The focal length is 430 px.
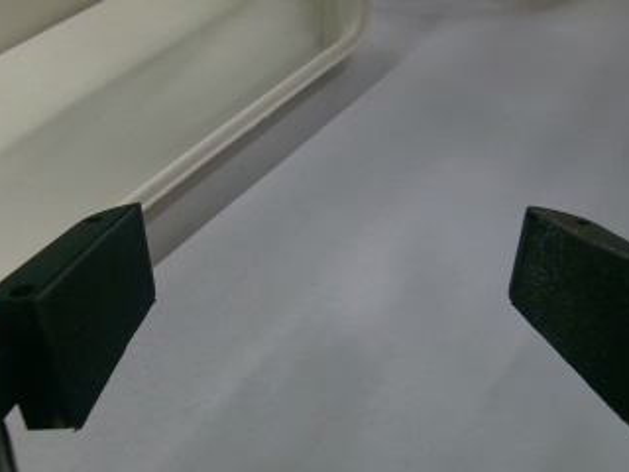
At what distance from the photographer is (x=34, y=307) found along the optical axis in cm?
6.3

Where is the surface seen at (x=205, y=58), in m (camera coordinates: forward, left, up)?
(0.236, 0.061, 0.099)

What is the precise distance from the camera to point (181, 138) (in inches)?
7.95

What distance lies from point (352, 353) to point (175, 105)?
154 mm

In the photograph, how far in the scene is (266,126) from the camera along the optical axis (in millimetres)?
203

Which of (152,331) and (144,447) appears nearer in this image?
(144,447)

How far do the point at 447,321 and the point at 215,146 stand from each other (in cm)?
10.9

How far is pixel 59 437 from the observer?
0.432 ft

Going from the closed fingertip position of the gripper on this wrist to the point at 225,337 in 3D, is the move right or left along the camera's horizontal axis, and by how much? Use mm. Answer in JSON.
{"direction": "left", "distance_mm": 33}

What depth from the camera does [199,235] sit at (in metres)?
0.171

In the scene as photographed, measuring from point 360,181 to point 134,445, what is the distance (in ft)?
0.414

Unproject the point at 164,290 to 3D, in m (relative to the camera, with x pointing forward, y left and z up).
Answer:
(0.159, 0.057, -0.020)

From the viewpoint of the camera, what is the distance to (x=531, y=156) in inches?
7.18

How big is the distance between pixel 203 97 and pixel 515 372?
18.5 centimetres

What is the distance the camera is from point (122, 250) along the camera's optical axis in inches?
3.45

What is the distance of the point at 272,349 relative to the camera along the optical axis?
143 millimetres

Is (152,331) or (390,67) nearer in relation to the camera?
(152,331)

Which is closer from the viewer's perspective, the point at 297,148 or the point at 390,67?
the point at 297,148

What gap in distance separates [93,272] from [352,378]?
8.8 centimetres

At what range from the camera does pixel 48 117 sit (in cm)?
21.8

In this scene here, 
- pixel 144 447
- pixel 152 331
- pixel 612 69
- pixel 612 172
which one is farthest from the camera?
pixel 612 69

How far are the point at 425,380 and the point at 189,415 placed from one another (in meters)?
0.075

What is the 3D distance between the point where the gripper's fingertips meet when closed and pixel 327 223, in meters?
0.062

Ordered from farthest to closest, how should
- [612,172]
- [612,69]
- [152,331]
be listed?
1. [612,69]
2. [612,172]
3. [152,331]

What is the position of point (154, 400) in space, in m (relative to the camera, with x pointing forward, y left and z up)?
(0.136, 0.052, -0.053)

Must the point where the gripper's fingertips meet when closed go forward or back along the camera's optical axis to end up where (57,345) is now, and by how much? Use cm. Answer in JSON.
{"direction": "back", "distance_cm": 4.1}

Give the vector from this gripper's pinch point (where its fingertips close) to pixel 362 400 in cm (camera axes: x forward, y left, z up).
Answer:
(2.5, -1.3, -5.6)
